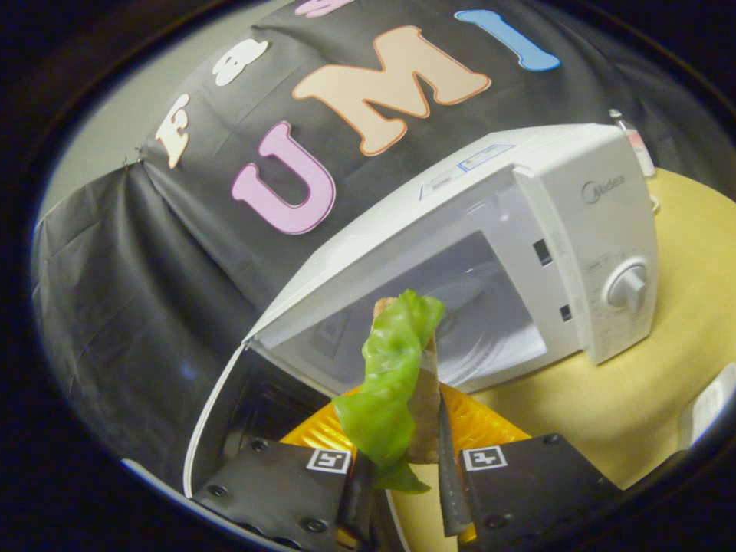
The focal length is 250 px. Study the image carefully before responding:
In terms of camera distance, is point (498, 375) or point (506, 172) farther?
point (498, 375)

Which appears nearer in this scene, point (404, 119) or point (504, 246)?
point (504, 246)

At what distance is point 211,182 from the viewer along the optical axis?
0.64 meters

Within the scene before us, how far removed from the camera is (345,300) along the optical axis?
8.35 inches

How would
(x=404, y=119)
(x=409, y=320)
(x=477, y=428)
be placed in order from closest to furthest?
(x=477, y=428) < (x=409, y=320) < (x=404, y=119)

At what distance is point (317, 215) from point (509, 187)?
561mm

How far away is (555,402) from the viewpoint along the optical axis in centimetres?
18.2

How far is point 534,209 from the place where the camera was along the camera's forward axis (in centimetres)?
13.1

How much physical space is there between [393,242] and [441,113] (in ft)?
1.56

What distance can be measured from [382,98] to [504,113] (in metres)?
0.28

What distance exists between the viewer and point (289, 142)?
1.715 ft

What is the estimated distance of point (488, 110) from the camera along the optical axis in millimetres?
385

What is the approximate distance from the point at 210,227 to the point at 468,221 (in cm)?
86.6

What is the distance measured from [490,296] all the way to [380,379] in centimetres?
28.8

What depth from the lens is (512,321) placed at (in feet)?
0.88

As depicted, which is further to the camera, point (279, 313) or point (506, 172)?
point (279, 313)

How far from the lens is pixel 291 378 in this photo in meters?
0.28

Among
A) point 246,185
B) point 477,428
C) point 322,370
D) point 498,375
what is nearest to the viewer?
point 477,428

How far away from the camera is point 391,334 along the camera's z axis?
4.57 inches

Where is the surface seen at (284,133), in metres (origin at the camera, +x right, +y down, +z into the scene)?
(-0.230, -0.410, 0.508)

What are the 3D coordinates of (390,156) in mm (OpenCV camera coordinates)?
(43, -315, 508)

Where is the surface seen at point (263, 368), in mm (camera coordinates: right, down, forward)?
(-128, 122, 256)

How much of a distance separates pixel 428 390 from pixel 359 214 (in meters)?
0.56
